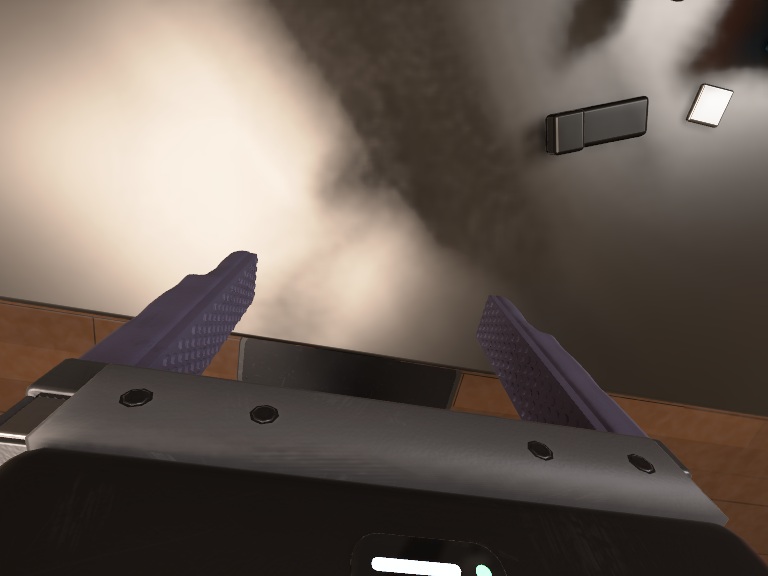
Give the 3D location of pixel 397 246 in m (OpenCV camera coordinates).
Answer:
(0.011, -0.034, 0.316)

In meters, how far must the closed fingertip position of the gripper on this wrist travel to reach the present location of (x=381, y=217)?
0.136

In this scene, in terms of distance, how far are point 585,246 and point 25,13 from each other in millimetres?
434

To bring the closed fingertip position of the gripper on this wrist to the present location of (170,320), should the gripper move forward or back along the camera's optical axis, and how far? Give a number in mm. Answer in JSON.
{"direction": "back", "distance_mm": 79}

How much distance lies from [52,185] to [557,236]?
396 millimetres

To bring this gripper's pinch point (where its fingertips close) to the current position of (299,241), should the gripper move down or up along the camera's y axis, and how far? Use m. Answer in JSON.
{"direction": "up", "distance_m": 0.042}

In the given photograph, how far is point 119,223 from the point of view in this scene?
0.300 meters

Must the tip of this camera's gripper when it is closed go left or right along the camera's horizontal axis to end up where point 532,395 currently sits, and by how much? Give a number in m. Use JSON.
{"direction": "right", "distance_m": 0.057}

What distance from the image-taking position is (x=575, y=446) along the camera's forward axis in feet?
0.243

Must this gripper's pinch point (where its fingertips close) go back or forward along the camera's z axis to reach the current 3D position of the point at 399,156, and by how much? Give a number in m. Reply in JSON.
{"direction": "forward", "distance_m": 0.105}

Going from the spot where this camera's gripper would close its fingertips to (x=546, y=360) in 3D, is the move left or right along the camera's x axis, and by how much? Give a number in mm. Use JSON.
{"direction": "right", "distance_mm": 62}

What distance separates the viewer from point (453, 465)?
63 mm

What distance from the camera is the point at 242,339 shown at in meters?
0.956

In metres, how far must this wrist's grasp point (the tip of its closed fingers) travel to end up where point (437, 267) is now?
0.149

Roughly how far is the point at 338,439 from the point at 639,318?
1.230 ft

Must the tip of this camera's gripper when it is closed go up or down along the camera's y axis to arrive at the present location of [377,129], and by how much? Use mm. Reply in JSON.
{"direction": "up", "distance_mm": 122}

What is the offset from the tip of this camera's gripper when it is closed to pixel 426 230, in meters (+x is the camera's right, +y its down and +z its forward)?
(0.040, -0.051, 0.126)

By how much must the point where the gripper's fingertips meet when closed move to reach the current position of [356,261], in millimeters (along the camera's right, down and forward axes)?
(-17, -27, 134)

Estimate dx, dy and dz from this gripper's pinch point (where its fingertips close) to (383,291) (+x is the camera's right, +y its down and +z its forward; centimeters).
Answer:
(0.5, -0.2, 14.5)

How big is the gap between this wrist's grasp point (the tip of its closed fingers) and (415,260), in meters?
0.142
